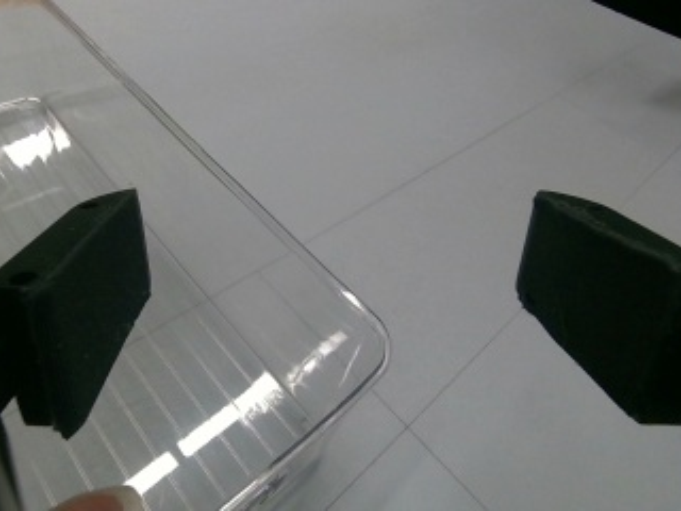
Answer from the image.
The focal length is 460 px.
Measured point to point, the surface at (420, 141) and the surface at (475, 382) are 16.5 cm apart.
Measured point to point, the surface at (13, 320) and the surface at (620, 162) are 37.1 cm apart.
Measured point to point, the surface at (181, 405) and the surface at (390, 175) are 17.3 cm apart.
